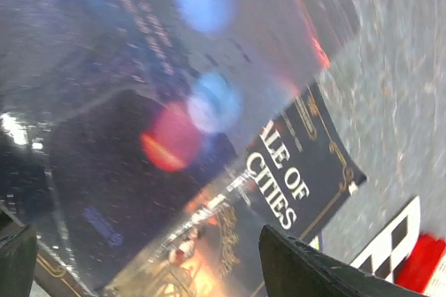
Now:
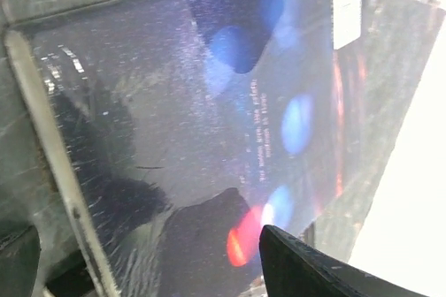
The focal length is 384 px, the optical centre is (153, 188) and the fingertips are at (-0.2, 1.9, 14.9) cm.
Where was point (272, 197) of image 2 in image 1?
[197, 89]
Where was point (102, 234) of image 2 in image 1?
out of view
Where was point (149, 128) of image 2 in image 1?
out of view
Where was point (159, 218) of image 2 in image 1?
[32, 139]
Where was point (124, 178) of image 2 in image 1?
out of view
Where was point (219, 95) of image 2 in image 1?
out of view
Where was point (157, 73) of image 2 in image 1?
out of view
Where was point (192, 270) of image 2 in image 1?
[103, 183]
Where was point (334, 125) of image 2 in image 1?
out of view
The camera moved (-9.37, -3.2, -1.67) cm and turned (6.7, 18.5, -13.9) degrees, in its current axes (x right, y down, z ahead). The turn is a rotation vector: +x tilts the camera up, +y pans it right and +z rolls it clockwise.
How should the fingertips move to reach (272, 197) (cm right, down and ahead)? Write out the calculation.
Match in image 1: (197, 89)
Lens distortion: small
Corrected for the turn = (197, 89) rotated by (-6.7, -18.5, 13.9) degrees = (90, 133)
Shift in x = 90 - 272 = -182 px
Pixels from centre = 90 - 153 = -63 px
Depth = (focal length * move right - pixels from centre * move ahead) / shift = (384 * (-9.37) - (-63) * (-1.67)) / (-182) = (-3598.08 - 105.21) / (-182) = -3703.29 / (-182) = 20.3 cm
Right of the camera = (x - centre x) * depth / focal length = (272 - 153) * 20.3 / 384 = 6.3 cm
Down from the camera = (y - centre y) * depth / focal length = (197 - 188) * 20.3 / 384 = 0.5 cm
Offset = (right, down, depth) - fingertips = (6.3, 0.5, 20.3) - (-0.2, 1.9, 14.9) = (6.5, -1.4, 5.4) cm
Between the fingers? no
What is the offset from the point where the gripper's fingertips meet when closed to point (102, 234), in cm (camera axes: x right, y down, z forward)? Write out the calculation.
Match in image 1: out of view, so can't triangulate
Estimated depth ~ 13.4 cm
Right of the camera = (x - centre x) * depth / focal length = (102 - 153) * 13.4 / 384 = -1.8 cm
Down from the camera = (y - centre y) * depth / focal length = (234 - 188) * 13.4 / 384 = 1.6 cm
Offset = (right, down, depth) - fingertips = (-1.8, 1.6, 13.4) - (-0.2, 1.9, 14.9) = (-1.6, -0.3, -1.5) cm
Between the fingers? maybe
